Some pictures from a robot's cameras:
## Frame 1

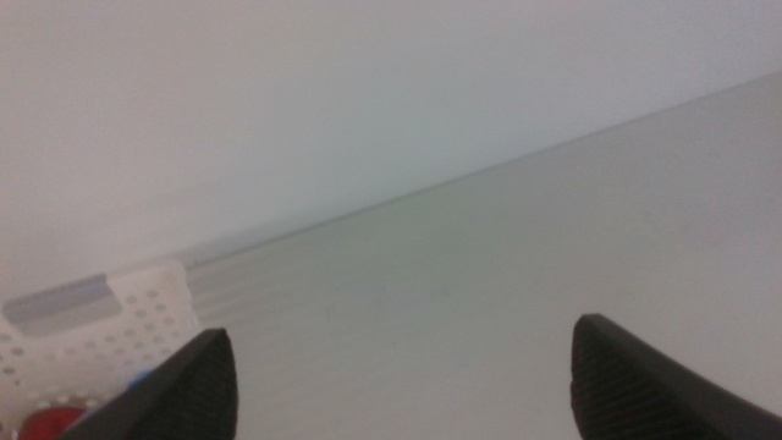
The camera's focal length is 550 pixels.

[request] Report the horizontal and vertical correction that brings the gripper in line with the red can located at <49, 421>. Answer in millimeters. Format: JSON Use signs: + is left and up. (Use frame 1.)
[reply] {"left_mm": 265, "up_mm": -225}
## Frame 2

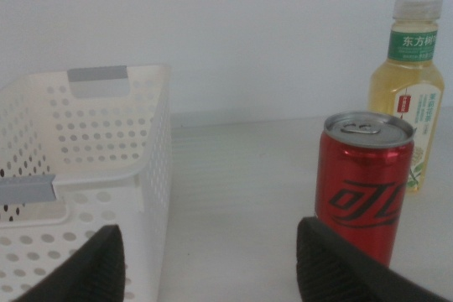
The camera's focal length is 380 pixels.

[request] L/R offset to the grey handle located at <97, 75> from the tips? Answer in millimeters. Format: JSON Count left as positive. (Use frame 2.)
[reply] {"left_mm": 124}
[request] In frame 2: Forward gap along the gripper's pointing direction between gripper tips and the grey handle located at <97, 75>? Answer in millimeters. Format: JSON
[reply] {"result_mm": 348}
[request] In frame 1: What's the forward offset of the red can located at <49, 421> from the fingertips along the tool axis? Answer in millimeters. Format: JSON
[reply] {"result_mm": 243}
